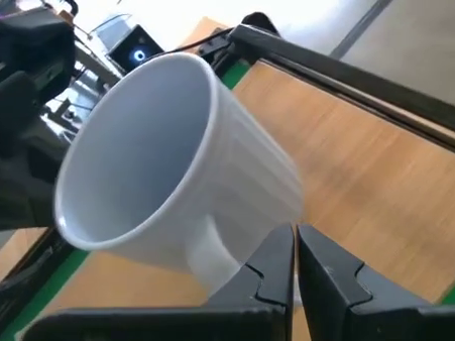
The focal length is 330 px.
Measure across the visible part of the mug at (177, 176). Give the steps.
Actual span ≈ 7.4 cm
Edges: (96, 249), (249, 114)
Apparent span = √((249 - 96)² + (249 - 114)²) = 204 px
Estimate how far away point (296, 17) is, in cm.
180.2
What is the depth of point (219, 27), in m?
0.57
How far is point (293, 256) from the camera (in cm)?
8.0
